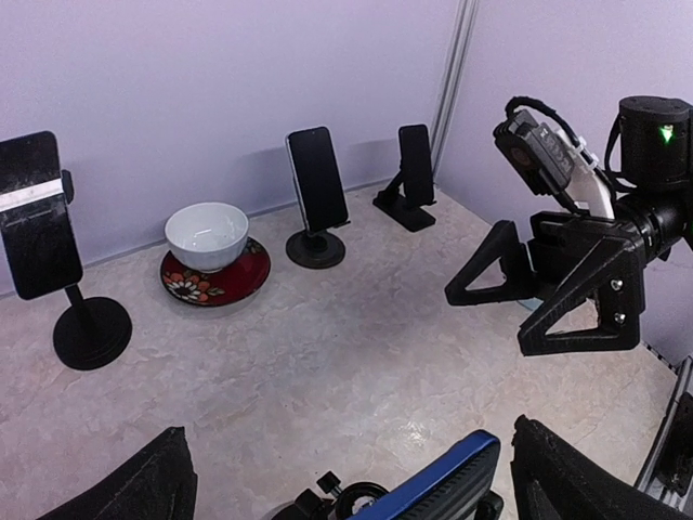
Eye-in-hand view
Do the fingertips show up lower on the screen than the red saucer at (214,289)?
Yes
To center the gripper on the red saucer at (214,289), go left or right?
Left!
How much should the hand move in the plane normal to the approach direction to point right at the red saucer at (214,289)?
Left by 17.9 centimetres, then down by 16.7 centimetres
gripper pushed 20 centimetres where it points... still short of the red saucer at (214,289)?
yes
